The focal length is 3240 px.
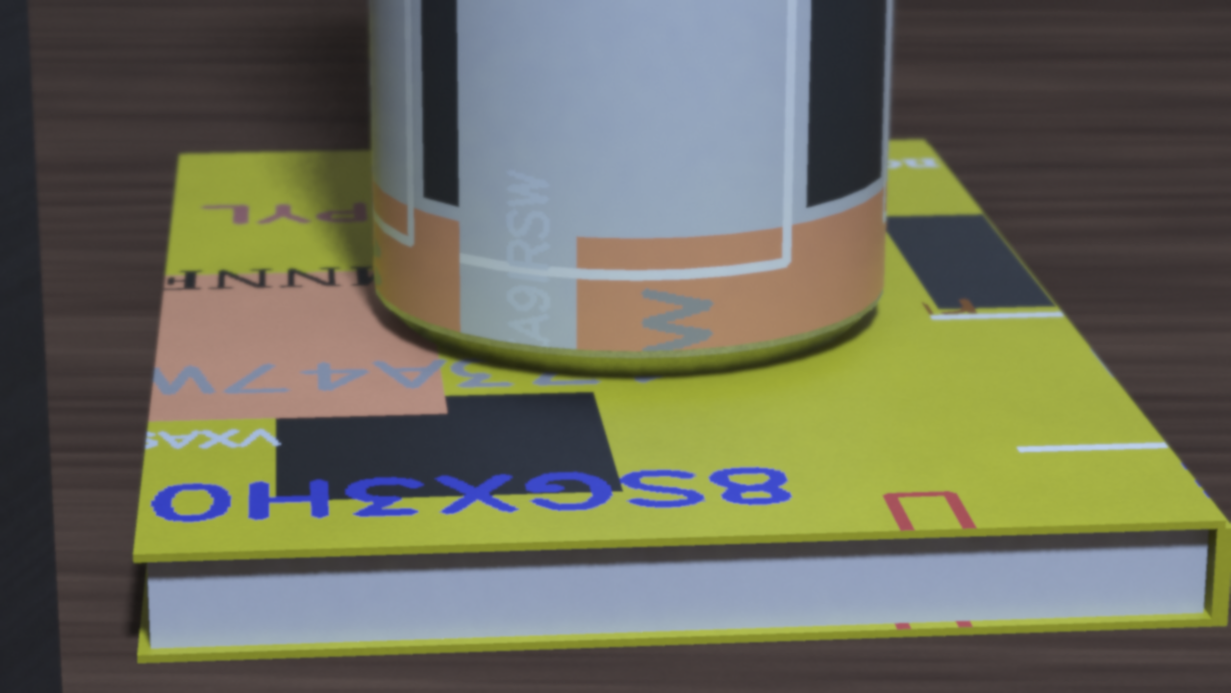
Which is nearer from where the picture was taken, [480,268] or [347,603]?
[347,603]

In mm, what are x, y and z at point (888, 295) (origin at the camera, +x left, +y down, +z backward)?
(-40, -8, -480)

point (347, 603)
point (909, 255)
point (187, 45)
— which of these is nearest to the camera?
point (347, 603)

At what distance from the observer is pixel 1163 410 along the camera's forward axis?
1.550 ft

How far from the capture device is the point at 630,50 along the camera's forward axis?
424 mm

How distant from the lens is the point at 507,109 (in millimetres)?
430

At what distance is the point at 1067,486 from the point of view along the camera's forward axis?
401 millimetres

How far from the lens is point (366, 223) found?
51.6 centimetres

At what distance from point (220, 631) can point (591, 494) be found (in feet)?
0.159

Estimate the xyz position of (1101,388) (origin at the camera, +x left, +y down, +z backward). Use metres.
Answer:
(-0.066, 0.006, -0.438)

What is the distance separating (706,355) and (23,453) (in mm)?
222

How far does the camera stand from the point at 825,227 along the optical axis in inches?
17.44

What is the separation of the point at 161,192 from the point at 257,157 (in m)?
0.038

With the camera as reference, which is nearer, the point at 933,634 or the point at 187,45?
the point at 933,634

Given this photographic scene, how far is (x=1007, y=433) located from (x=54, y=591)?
21.1cm

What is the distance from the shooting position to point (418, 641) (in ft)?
1.264

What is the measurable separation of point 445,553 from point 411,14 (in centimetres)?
8.9

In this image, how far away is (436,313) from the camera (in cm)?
44.7

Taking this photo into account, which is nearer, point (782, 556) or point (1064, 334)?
point (782, 556)

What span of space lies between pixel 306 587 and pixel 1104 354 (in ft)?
0.534

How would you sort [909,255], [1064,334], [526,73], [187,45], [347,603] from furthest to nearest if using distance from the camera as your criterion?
[187,45]
[909,255]
[1064,334]
[526,73]
[347,603]

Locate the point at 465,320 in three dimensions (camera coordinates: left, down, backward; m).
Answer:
(0.020, -0.004, -0.443)

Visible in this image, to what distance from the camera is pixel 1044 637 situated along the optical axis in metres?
0.390
